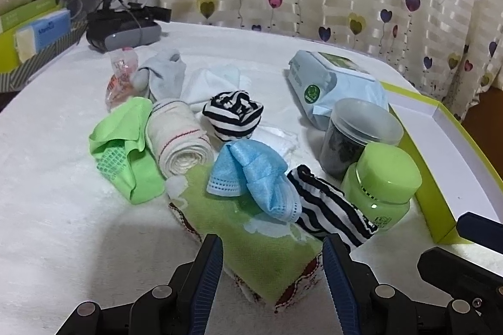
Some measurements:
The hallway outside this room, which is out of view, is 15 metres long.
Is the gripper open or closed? Open.
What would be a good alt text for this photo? A gripper reaches toward a pile of cloths and other household items on a white-covered table.
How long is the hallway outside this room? 15 metres.
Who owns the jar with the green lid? The photo can't show that.
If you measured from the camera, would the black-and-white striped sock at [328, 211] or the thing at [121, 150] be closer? black-and-white striped sock
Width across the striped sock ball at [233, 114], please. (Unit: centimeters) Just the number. 4.7
